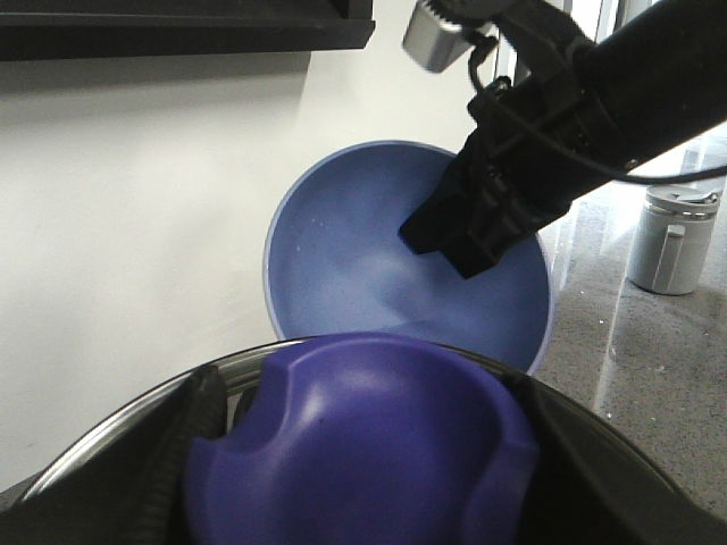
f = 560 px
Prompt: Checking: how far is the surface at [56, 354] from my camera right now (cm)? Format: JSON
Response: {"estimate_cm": 40.6}

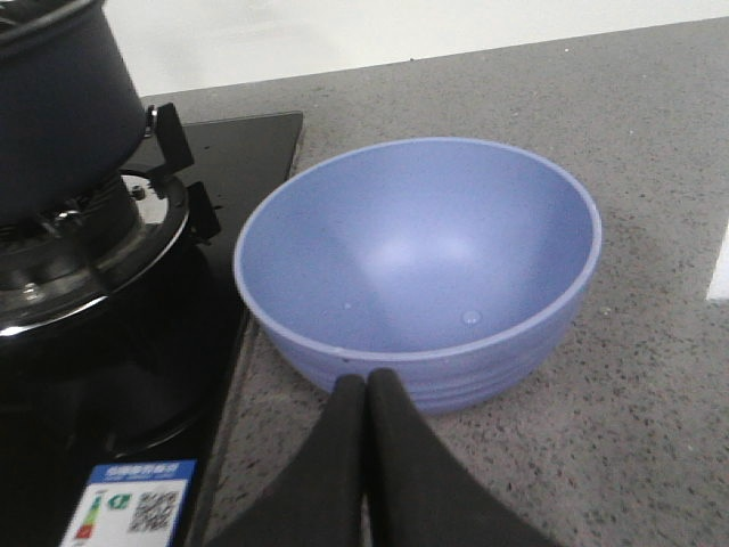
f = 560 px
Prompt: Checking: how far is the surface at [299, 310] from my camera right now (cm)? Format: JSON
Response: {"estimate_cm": 27.5}

